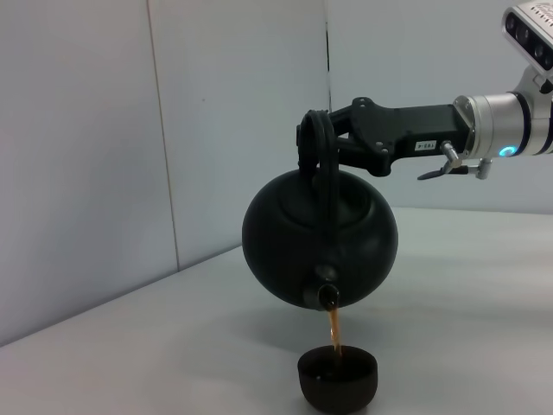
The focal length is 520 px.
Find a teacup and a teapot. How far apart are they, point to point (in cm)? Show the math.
Teacup: pixel (338, 379), depth ≈ 35.5 cm
Teapot: pixel (320, 238), depth ≈ 36.3 cm
Offset in the image plane ≈ 9.5 cm
Depth offset = 36.3 − 35.5 = 0.8 cm
Total distance = √(offset in the image plane² + depth offset²) = √(9.5² + 0.8²) = 9.5 cm
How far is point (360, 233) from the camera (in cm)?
36.8
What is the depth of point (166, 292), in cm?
59.4
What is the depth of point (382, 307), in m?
0.498
